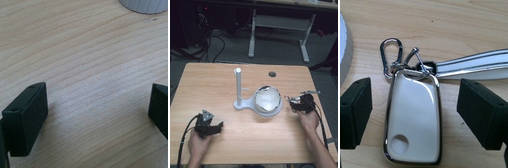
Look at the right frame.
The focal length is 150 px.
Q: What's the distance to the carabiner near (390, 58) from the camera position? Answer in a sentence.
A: The carabiner near (390, 58) lies at roughly 14 centimetres from the camera.
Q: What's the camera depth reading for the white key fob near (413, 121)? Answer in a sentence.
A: The white key fob near (413, 121) lies at roughly 11 centimetres from the camera.
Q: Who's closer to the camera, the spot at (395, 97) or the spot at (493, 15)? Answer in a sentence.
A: Depth-wise, of the spot at (395, 97) and the spot at (493, 15), the nearer is the spot at (395, 97).
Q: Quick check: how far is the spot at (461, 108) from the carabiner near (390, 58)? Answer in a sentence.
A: Taking depth into account, the spot at (461, 108) and the carabiner near (390, 58) are 8 centimetres apart.
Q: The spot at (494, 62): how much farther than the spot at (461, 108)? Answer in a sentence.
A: The camera's distance to the spot at (494, 62) is greater than its distance to the spot at (461, 108) by 3 centimetres.
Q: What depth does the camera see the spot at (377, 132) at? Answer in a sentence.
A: The camera sees the spot at (377, 132) at a depth of 12 centimetres.
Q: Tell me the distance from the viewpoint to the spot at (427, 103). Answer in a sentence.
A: The range from the camera to the spot at (427, 103) is 11 centimetres.
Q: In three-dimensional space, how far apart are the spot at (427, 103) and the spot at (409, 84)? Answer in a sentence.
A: The segment joining the spot at (427, 103) and the spot at (409, 84) has a length of 2 centimetres.
